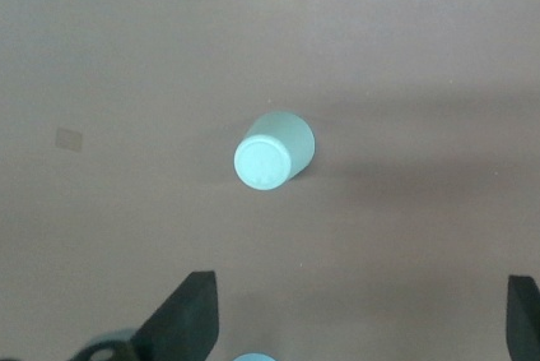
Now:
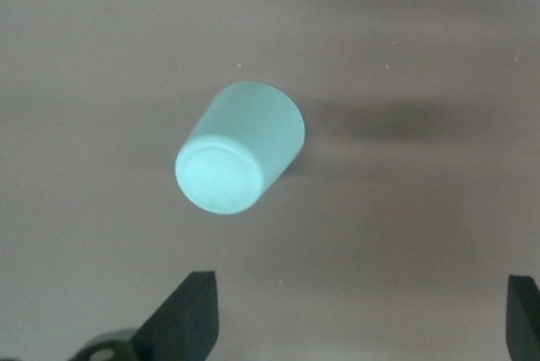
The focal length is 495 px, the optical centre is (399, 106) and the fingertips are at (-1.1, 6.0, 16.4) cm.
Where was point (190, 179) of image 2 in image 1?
[243, 163]
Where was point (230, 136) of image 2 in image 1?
[270, 135]
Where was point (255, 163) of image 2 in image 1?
[286, 154]
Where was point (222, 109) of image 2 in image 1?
[262, 124]
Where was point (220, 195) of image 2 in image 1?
[263, 174]
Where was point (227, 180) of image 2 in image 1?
[268, 164]
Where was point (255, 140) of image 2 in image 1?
[286, 140]
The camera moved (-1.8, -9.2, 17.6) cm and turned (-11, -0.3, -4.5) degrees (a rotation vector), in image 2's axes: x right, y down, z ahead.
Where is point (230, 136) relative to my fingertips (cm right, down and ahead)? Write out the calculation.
Match in image 1: (270, 135)
Lens distortion: small
With the camera's turn undone = (270, 135) rotated by (11, 0.3, 4.5) degrees = (273, 29)
Parallax in y = 29 - 136 = -107 px
Pixels from centre = 29 - 106 = -77 px
Depth = (focal length * move down - pixels from centre * move ahead) / parallax = (495 * (-9.2) - (-77) * 17.6) / (-107) = (-4554 - (-1355.2)) / (-107) = -3198.8 / (-107) = 29.9 cm
Right of the camera = (x - centre x) * depth / focal length = (230 - 399) * 29.9 / 495 = -10.2 cm
Down from the camera = (y - centre y) * depth / focal length = (136 - 106) * 29.9 / 495 = 1.8 cm
From the fingertips = (right, down, depth) - fingertips = (-10.2, 1.8, 29.9) - (-1.1, 6.0, 16.4) = (-9.1, -4.2, 13.5) cm
Would closing now pinch that exact spot? no
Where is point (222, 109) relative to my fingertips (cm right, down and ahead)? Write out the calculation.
Match in image 1: (262, 124)
Lens distortion: small
With the camera's turn undone = (262, 124) rotated by (11, 0.3, 4.5) degrees = (266, 18)
Parallax in y = 18 - 109 = -91 px
Pixels from centre = 18 - 106 = -88 px
Depth = (focal length * move down - pixels from centre * move ahead) / parallax = (495 * (-9.2) - (-88) * 17.6) / (-91) = (-4554 - (-1548.8)) / (-91) = -3005.2 / (-91) = 33.0 cm
Right of the camera = (x - centre x) * depth / focal length = (222 - 399) * 33.0 / 495 = -11.8 cm
Down from the camera = (y - centre y) * depth / focal length = (109 - 106) * 33.0 / 495 = 0.2 cm
From the fingertips = (right, down, depth) - fingertips = (-11.8, 0.2, 33.0) - (-1.1, 6.0, 16.4) = (-10.7, -5.8, 16.6) cm
Would closing now pinch that exact spot? no
